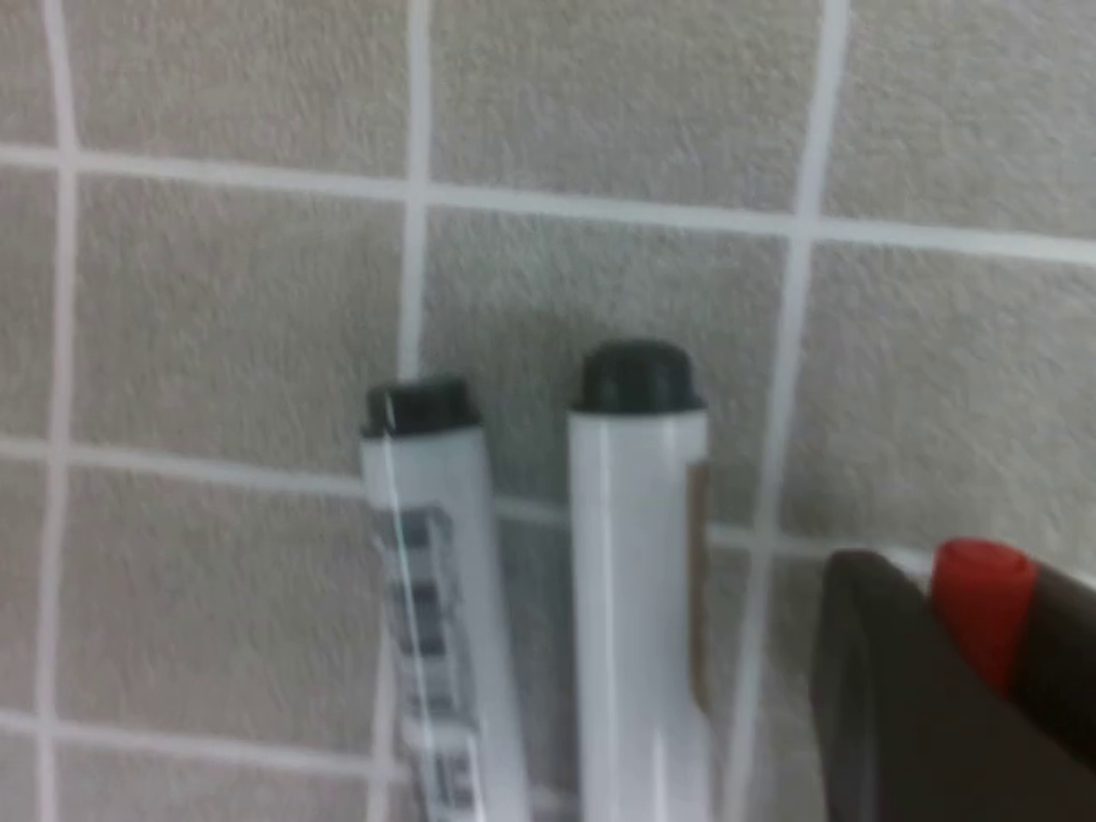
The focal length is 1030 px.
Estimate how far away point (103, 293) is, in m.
0.15
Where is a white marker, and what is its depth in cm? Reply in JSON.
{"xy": [423, 454], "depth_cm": 12.7}
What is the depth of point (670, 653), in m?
0.13
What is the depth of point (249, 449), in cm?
14.6
